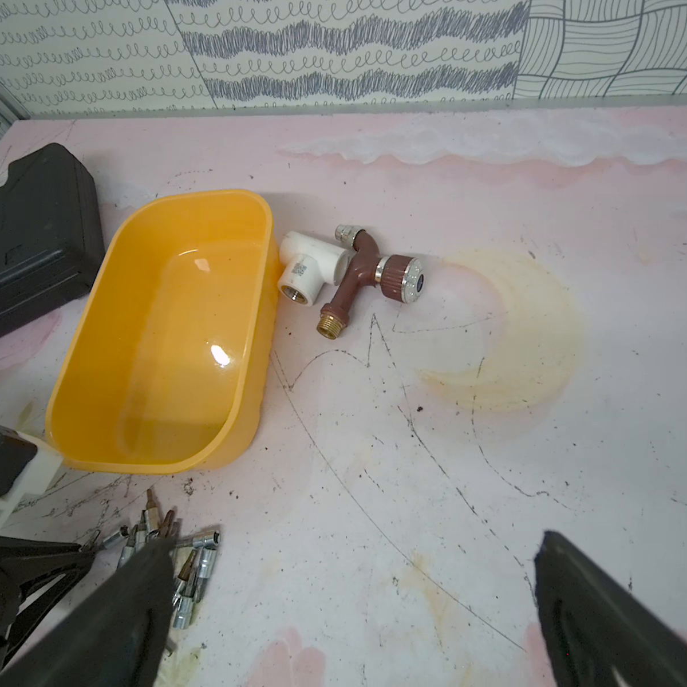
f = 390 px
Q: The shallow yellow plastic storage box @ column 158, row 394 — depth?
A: 36.3 cm
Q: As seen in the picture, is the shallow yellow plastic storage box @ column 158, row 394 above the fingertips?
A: Yes
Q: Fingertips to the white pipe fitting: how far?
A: 28.7 cm
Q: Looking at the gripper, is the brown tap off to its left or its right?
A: Right
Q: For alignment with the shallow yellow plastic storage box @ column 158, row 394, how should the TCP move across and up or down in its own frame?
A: Left 18.3 cm; down 12.1 cm
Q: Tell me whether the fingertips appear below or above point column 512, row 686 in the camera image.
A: Above
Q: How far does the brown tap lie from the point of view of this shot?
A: 33.1 cm
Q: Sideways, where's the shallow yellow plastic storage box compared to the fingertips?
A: Left 18.3 cm
